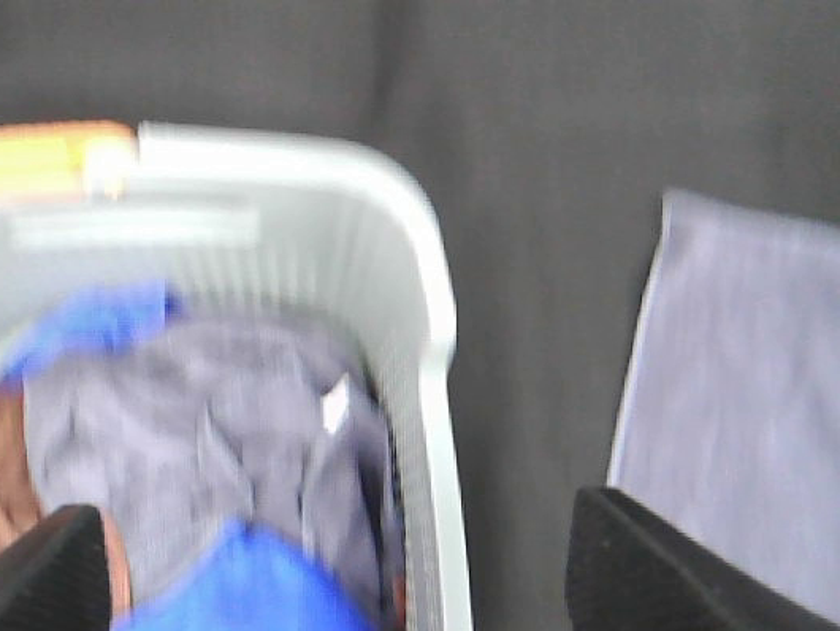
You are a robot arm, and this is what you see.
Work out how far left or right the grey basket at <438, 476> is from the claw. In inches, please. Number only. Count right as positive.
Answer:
1.8
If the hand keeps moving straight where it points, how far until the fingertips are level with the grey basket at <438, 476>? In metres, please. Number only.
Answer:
0.173
